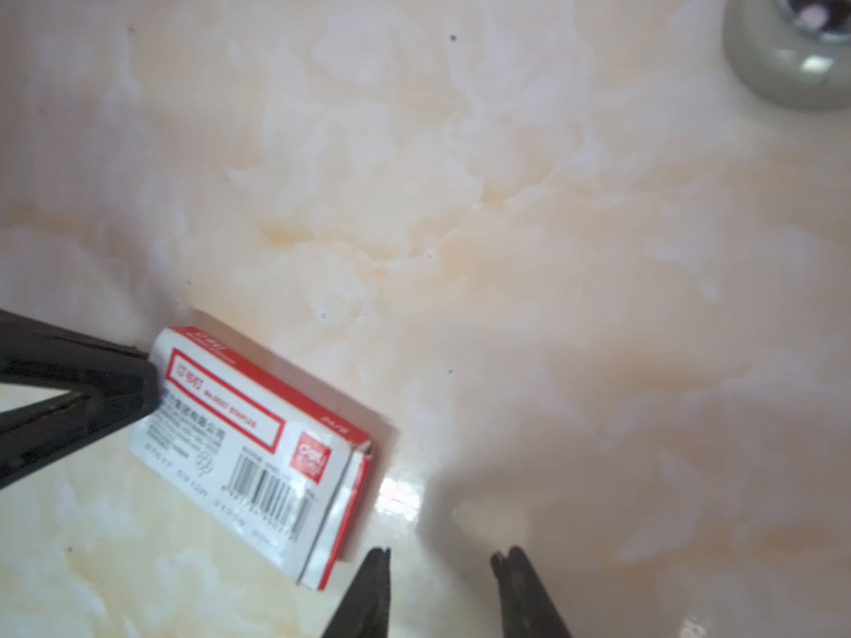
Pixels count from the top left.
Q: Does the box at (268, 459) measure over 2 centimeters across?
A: yes
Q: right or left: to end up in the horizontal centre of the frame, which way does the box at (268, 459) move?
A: right
